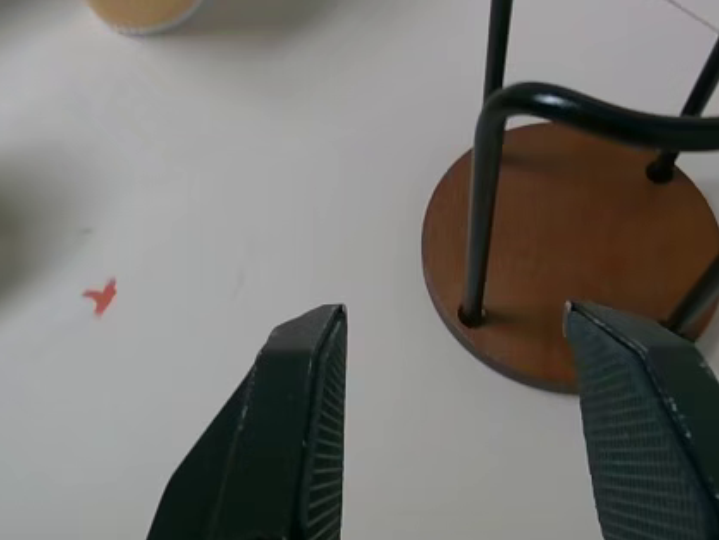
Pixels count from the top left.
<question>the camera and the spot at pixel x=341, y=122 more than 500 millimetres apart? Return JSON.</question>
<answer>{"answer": false}</answer>
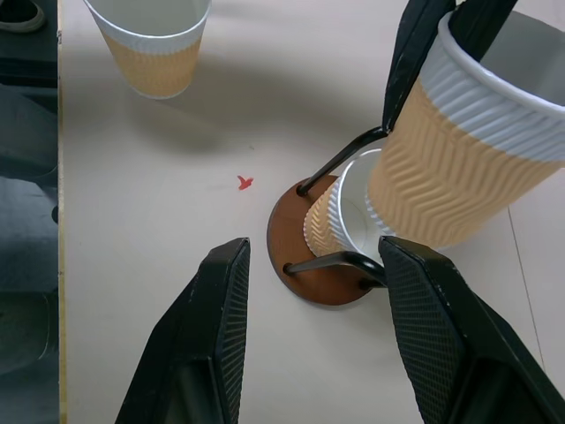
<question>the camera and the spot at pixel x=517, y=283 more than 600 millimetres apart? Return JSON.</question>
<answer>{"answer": false}</answer>
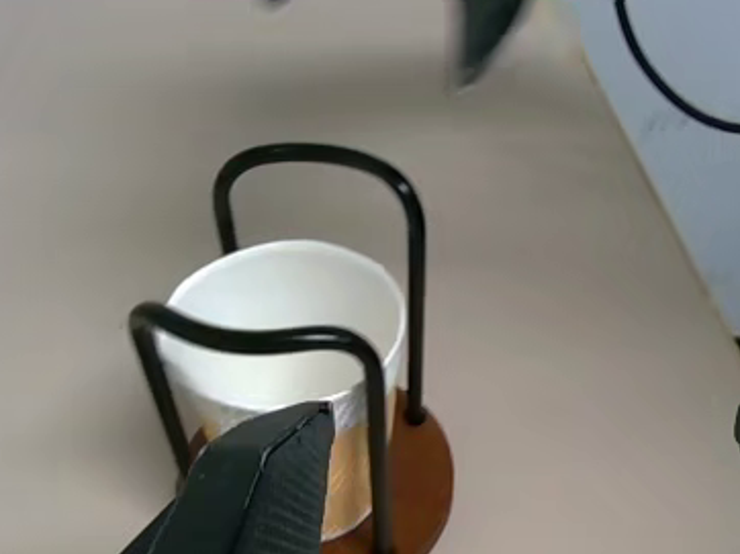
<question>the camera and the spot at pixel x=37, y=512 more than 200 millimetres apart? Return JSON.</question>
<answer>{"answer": true}</answer>
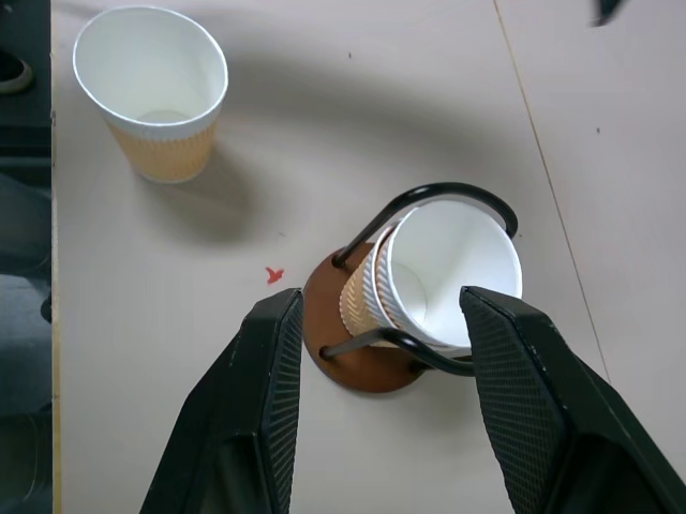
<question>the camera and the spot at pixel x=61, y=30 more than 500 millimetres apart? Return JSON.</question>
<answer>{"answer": false}</answer>
